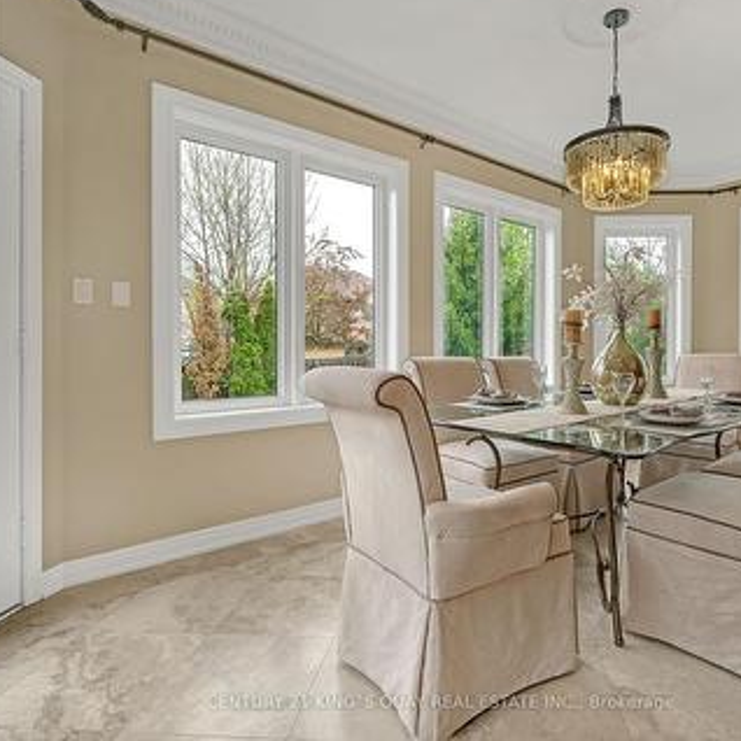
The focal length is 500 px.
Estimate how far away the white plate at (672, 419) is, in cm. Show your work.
Endpoints: (640, 417), (703, 420)
Real size ~ 24.4 cm
Size in the image = sqrt((703 - 640)**2 + (420 - 417)**2) = 63 px
Depth = focal length * real size / size in the image = 500 * 24.4 / 63 = 193.7 cm
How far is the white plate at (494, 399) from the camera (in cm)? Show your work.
Endpoints: (468, 399), (528, 402)
Real size ~ 28.9 cm
Size in the image = sqrt((528 - 468)**2 + (402 - 399)**2) = 60 px
Depth = focal length * real size / size in the image = 500 * 28.9 / 60 = 240.8 cm
